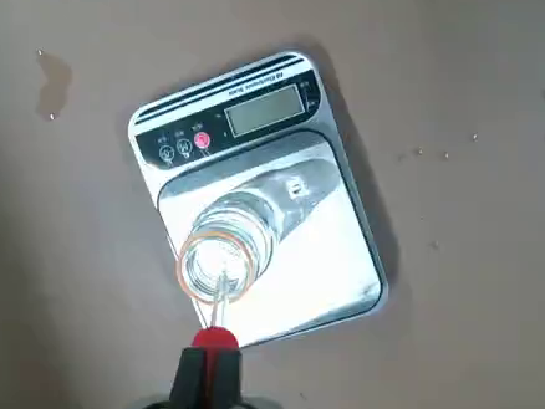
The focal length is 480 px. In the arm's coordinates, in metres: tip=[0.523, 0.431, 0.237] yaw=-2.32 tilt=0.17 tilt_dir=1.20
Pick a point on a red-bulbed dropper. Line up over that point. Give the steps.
Red-bulbed dropper: at (214, 338)
Spot straight below the gripper: (257, 265)
Offset right in the image ≈ -0.001 m
Offset up in the image ≈ 0.009 m (as if seen from straight overhead; perspective puts the point's pixel below the landing spot)
Image right, in the arm's axes = (cos(yaw), sin(yaw)) = (cos(-2.32), sin(-2.32)) = (-0.681, -0.732)
Image up, in the arm's axes = (-sin(yaw), cos(yaw)) = (0.732, -0.681)
Move = offset right * image right + offset up * image up = -0.001 * (-0.681, -0.732) + 0.009 * (0.732, -0.681) = (0.007, -0.005) m
New position = tip + move = (0.523, 0.431) + (0.007, -0.005) = (0.530, 0.426) m
Length of the move = sqrt(0.007^2 + (-0.005)^2) = 0.009 m
Lined up already (within 0.02 m)? 0.009 < 0.02, so yes
